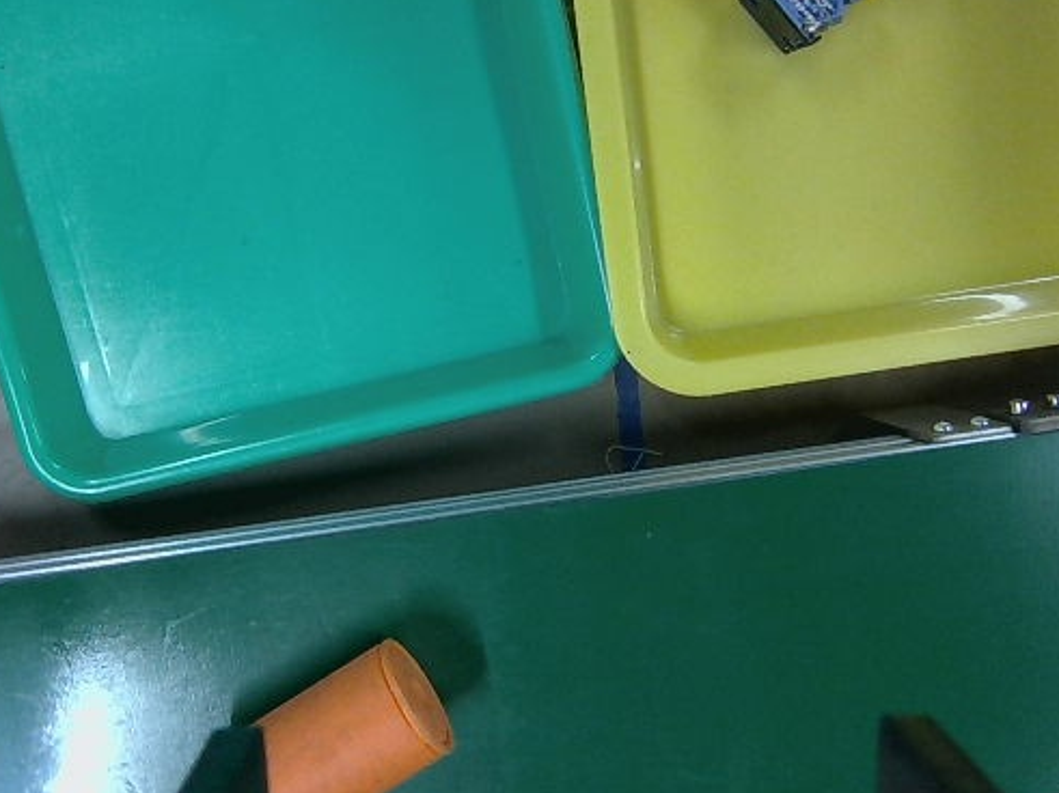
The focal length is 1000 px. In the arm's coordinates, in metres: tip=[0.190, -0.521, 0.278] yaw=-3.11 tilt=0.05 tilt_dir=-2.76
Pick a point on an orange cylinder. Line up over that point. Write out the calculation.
Orange cylinder: at (369, 727)
Going straight down, the gripper lands at: (500, 494)
Gap right in the picture ≈ -0.048 m
Gap up in the picture ≈ -0.076 m
Picture right, in the arm's axes = (cos(yaw), sin(yaw)) = (cos(-3.11), sin(-3.11)) = (-1.000, -0.032)
Picture up, in the arm's axes = (-sin(yaw), cos(yaw)) = (0.032, -1.000)
Move = gap right × picture right + gap up × picture up = -0.048 × (-1.000, -0.032) + (-0.076) × (0.032, -1.000) = (0.046, 0.078) m
New position = tip + move = (0.190, -0.521) + (0.046, 0.078) = (0.236, -0.443) m
Distance to move = √(0.046² + 0.078²) = 0.091 m
Lined up to begin with (within 0.02 m)? 0.091 ≥ 0.02, so no
